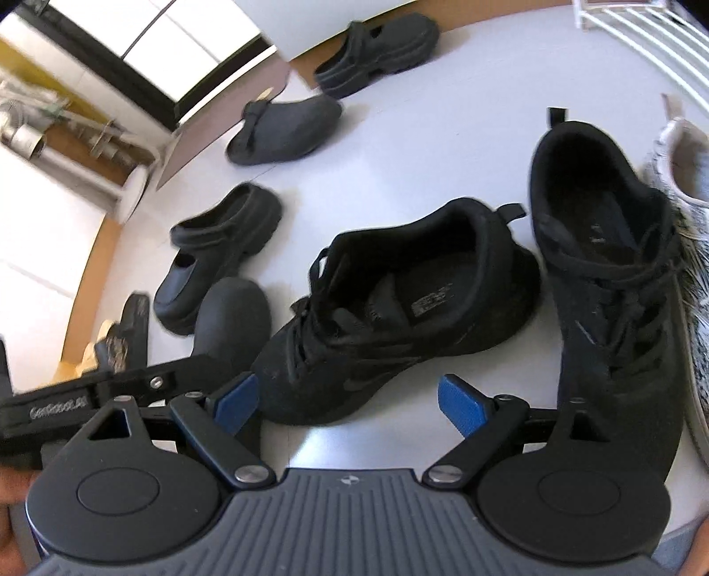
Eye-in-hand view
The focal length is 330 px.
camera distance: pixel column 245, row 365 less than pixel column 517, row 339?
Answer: No
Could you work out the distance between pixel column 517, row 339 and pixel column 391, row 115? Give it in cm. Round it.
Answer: 38
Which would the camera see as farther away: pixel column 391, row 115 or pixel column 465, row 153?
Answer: pixel column 391, row 115
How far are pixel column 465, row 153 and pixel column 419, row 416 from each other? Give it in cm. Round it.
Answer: 30
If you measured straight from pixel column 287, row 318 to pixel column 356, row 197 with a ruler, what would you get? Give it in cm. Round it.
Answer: 18
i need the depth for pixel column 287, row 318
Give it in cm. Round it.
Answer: 39
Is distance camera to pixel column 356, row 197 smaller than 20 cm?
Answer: No
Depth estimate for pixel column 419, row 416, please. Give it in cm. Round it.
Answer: 27
